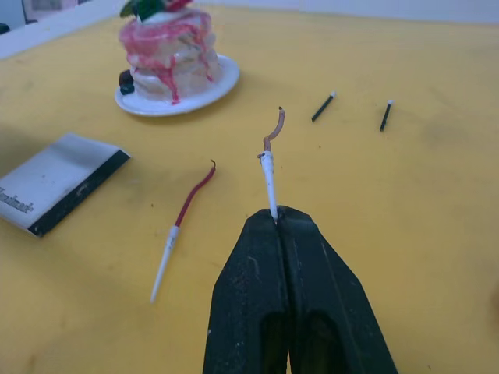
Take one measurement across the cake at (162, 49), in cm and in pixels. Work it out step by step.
Real size ≈ 7.6 cm
Endpoints: (127, 56), (215, 41)
Size in pixels = √((215 − 127)² + (56 − 41)²) = 89 px
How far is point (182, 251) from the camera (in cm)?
16.5
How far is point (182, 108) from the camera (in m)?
0.26
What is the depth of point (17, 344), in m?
0.14
